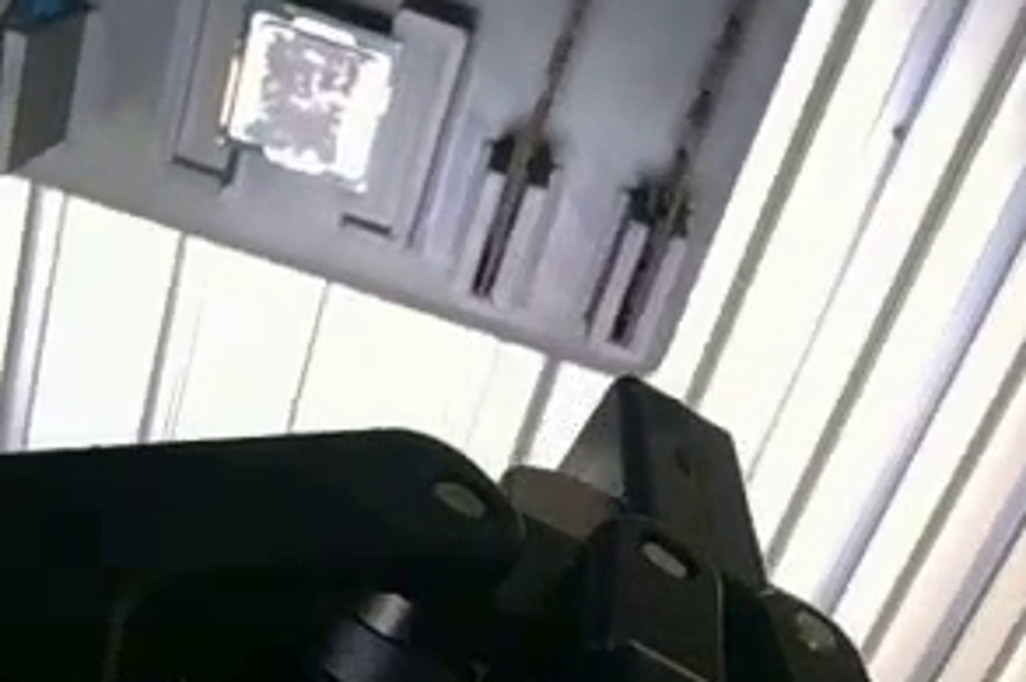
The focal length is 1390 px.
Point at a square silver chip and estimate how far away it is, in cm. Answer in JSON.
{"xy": [313, 82], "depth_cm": 32.3}
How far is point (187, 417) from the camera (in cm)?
38.6
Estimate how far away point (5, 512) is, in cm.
8.5
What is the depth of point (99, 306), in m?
0.370
